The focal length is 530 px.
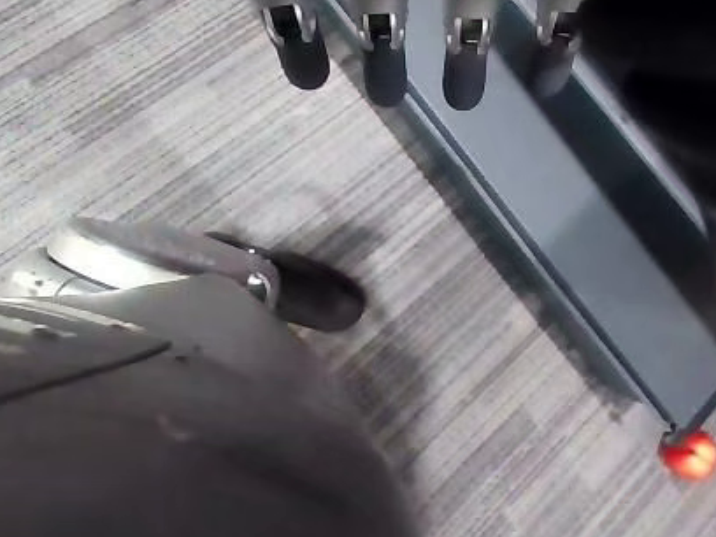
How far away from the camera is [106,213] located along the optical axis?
1.914 ft

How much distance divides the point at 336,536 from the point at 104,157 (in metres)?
0.543

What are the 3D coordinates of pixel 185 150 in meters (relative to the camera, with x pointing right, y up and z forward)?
(-0.178, 0.127, 0.591)

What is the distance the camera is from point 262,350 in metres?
0.234

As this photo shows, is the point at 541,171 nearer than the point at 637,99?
No

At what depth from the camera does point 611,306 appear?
0.477m

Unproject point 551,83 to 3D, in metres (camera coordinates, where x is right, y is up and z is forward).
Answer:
(0.063, 0.061, 0.163)

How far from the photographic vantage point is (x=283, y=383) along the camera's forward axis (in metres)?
0.203

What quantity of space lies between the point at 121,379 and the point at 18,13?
57.2 centimetres

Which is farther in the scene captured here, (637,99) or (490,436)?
(490,436)

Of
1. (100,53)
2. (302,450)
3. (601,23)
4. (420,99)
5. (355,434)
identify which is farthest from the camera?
(100,53)

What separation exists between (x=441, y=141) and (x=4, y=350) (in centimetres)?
39.1

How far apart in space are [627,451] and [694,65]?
2.242 feet

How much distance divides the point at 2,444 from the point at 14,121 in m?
0.560

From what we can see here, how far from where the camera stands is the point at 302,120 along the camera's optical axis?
0.603m

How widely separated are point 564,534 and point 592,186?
40.4 centimetres

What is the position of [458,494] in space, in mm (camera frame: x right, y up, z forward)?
(114, -248, 604)

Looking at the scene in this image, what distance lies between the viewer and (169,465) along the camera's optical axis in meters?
0.124

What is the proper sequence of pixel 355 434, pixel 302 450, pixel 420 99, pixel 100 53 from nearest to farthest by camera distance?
1. pixel 302 450
2. pixel 355 434
3. pixel 420 99
4. pixel 100 53

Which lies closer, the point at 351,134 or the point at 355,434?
the point at 355,434

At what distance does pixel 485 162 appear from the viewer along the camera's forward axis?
0.473 m

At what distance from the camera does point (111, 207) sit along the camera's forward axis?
1.915 feet

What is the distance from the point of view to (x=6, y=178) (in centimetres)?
57.2
